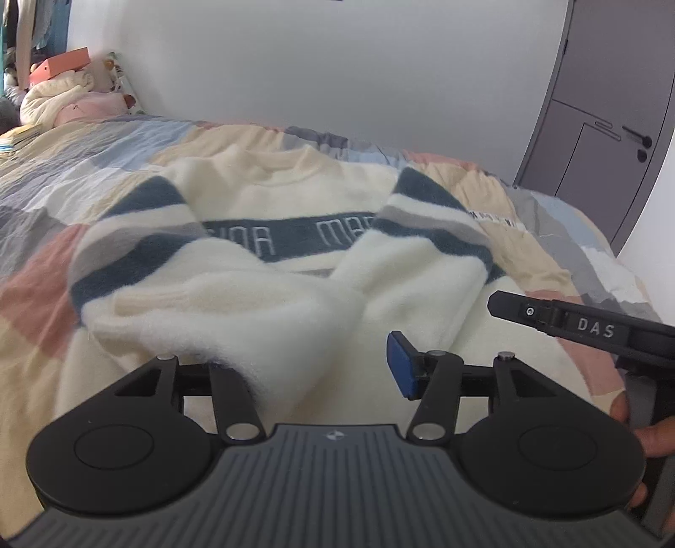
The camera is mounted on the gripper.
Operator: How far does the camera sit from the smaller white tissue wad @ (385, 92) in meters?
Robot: I can't answer that: there isn't a smaller white tissue wad in the photo.
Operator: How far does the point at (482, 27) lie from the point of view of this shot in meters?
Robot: About 1.172 metres from the camera.
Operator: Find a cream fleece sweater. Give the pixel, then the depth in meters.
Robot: (295, 194), 0.468 metres
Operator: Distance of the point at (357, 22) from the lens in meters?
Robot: Its depth is about 1.232 metres.
